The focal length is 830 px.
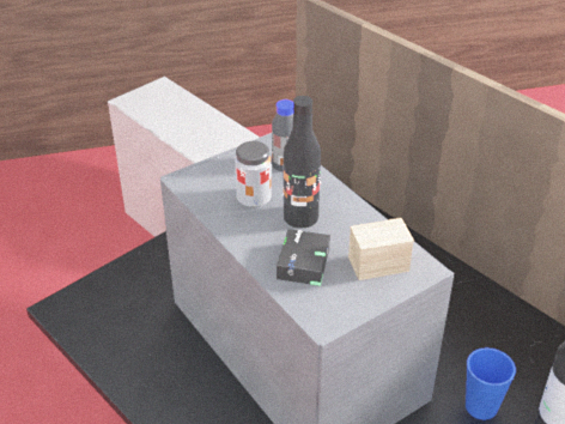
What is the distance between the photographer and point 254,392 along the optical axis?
1494mm

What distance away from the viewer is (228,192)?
57.44 inches

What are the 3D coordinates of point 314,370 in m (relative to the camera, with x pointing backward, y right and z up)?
(-1.236, 0.047, -0.236)

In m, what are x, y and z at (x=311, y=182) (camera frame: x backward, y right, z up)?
(-1.328, 0.047, 0.047)

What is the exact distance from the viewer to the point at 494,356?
57.39 inches

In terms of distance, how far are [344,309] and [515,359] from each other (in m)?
0.501

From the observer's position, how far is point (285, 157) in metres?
1.310

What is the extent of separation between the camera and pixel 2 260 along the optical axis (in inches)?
108.34

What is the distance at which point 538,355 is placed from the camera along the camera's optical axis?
1.587 metres

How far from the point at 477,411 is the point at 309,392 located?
0.358 meters

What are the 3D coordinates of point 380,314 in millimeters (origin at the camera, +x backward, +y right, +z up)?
(-1236, 145, -152)

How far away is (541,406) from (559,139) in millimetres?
462

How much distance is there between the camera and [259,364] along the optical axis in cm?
142.1

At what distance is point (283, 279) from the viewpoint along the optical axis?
50.76 inches

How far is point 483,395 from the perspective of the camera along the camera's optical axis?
4.670 feet

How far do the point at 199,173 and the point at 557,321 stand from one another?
2.521 feet
